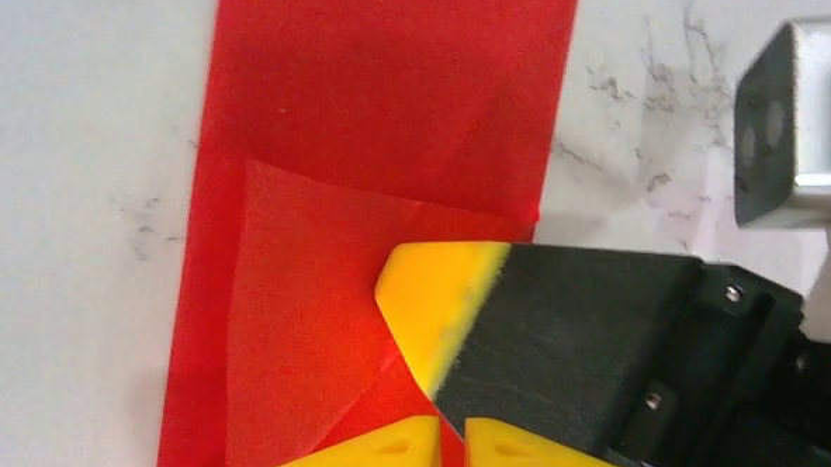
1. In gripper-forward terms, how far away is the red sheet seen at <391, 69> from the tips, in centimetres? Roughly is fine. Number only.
7
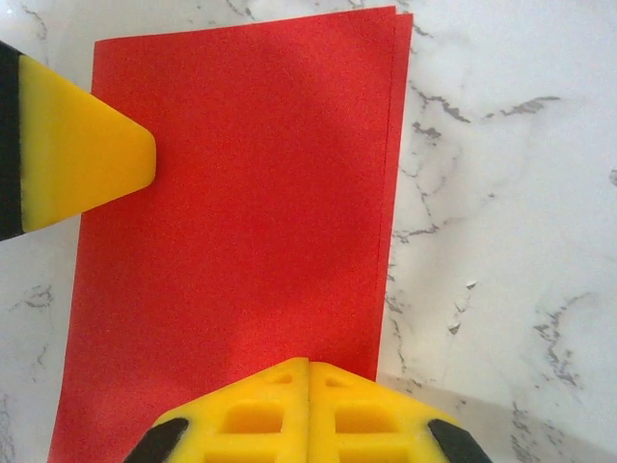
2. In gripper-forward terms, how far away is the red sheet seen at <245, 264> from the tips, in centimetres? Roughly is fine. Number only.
2
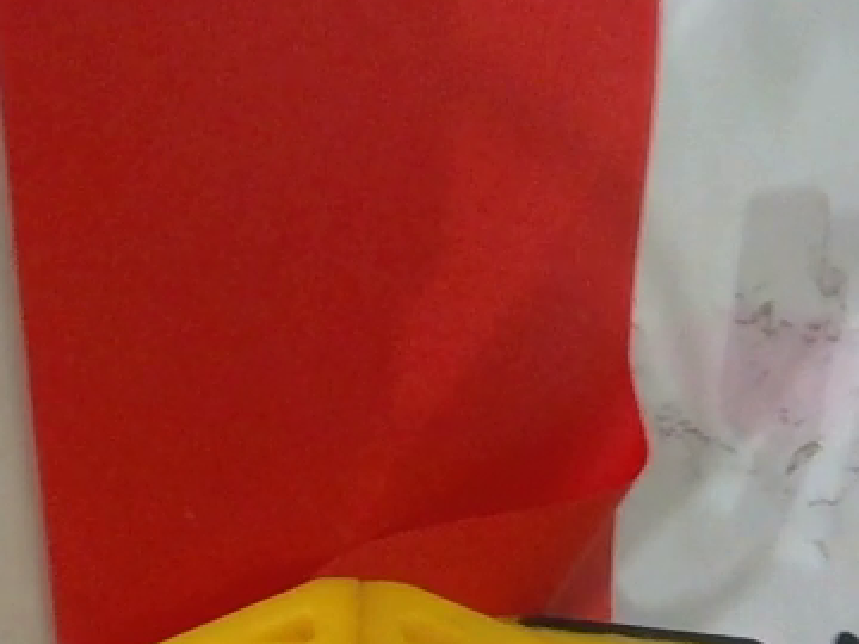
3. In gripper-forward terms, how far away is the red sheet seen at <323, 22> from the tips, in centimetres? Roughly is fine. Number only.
4
